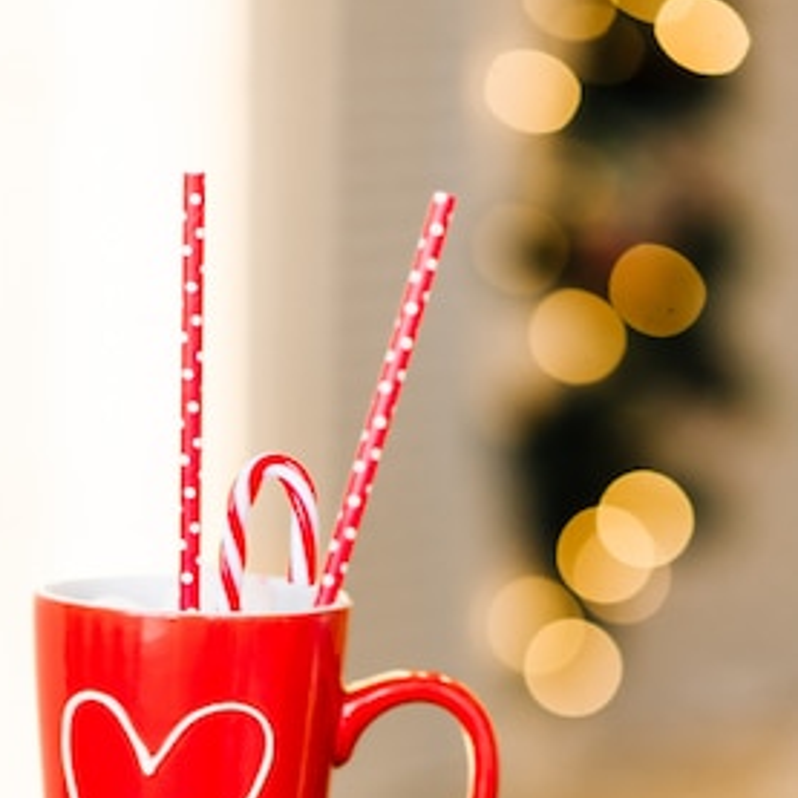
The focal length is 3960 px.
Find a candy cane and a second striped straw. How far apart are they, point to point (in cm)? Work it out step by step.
Candy cane: pixel (243, 514), depth ~ 110.4 cm
Second striped straw: pixel (387, 396), depth ~ 106.3 cm
Gap across the image ~ 4.8 cm
Depth gap = 110.4 - 106.3 = 4.1 cm
Straight-line distance = sqrt(gap across the image**2 + depth gap**2) = sqrt(4.8**2 + 4.1**2) = 6.3 cm
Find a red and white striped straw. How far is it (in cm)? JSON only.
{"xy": [191, 393], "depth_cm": 106.8}
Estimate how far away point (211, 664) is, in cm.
104.7
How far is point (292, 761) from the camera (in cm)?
105.9
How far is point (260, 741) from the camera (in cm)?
105.3
